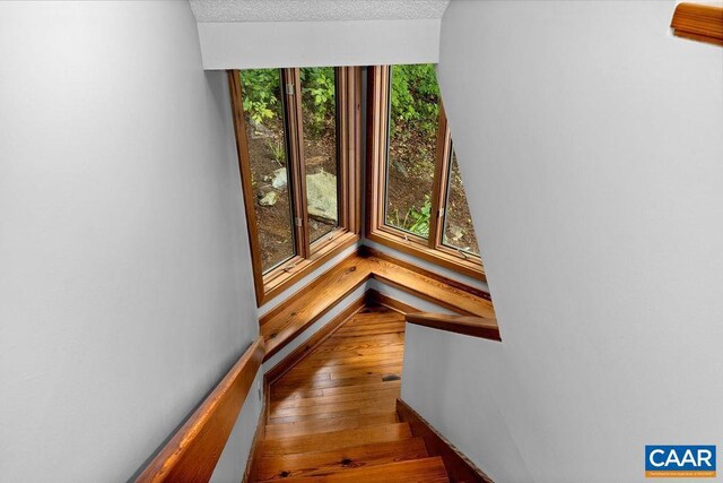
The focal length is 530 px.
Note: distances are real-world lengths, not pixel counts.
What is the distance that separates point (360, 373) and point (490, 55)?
2697 mm

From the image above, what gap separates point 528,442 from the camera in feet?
4.96

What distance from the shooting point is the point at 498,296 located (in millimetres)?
1562

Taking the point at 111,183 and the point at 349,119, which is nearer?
the point at 111,183

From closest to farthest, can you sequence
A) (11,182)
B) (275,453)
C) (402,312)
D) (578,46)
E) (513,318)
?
(11,182) → (578,46) → (513,318) → (275,453) → (402,312)

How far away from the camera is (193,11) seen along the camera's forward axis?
166 cm

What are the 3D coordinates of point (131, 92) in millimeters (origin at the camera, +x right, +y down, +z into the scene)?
(-480, -312, 1117)

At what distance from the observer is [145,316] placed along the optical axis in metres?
1.16

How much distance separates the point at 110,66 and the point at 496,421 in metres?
1.51

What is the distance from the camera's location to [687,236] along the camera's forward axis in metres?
0.73

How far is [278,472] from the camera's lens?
230 cm

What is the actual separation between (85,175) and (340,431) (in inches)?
85.8

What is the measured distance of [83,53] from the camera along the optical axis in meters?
0.91

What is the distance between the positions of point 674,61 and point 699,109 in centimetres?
9

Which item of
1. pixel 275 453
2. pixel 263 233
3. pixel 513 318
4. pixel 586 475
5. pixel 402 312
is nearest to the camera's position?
pixel 586 475

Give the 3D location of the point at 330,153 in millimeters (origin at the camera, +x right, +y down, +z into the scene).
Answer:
(-215, -611, 3705)

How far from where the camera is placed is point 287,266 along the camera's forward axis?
365 cm

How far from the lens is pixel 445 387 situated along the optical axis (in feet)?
7.49

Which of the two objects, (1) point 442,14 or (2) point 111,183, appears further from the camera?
(1) point 442,14

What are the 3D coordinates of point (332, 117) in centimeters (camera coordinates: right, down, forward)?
(-19, -83, 358)

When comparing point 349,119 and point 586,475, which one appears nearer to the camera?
point 586,475

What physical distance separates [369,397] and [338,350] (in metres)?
0.51

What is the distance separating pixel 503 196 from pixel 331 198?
2580mm
